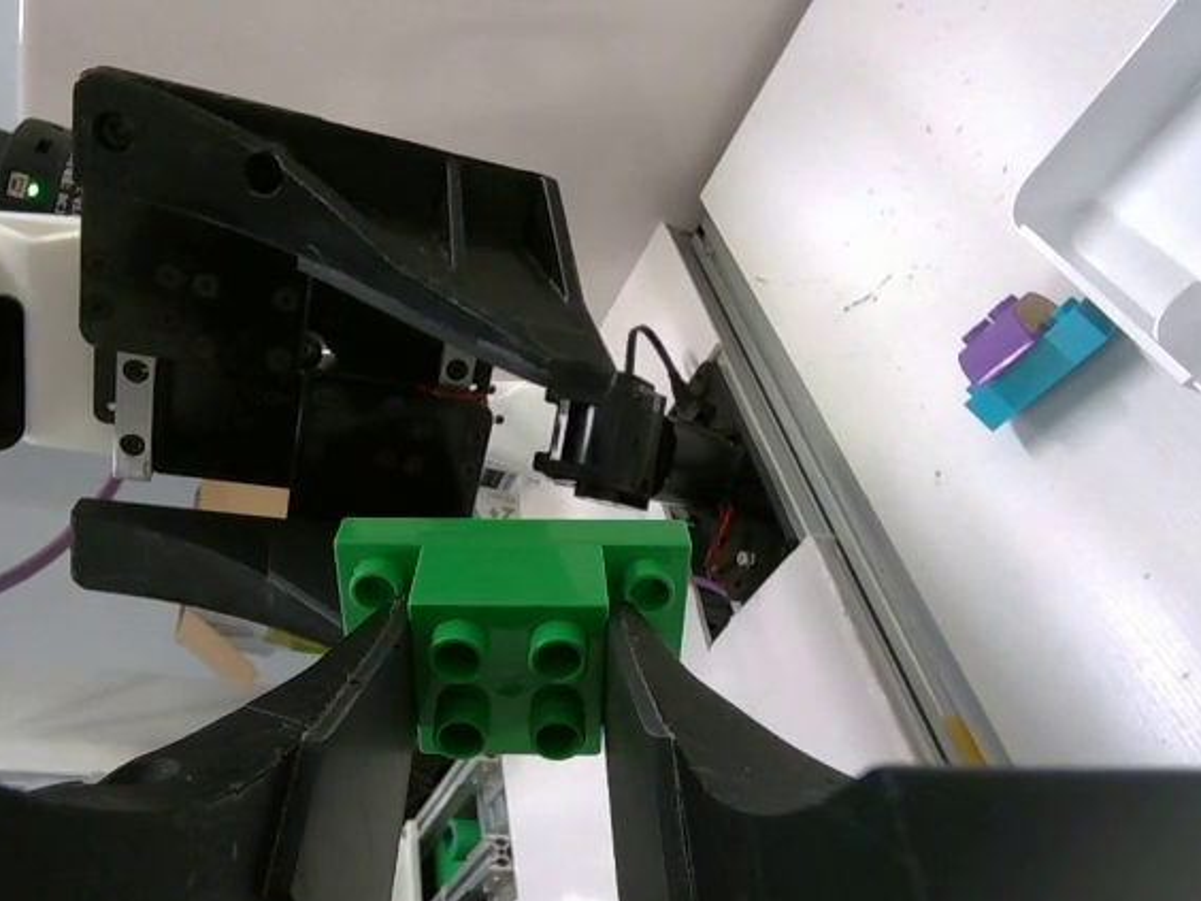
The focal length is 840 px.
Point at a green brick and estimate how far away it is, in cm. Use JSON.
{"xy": [509, 597], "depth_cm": 13.1}
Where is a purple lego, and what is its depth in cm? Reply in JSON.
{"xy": [1001, 339], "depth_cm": 37.0}
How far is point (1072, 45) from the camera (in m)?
0.422
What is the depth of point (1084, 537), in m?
0.371
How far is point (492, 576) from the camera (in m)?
0.137
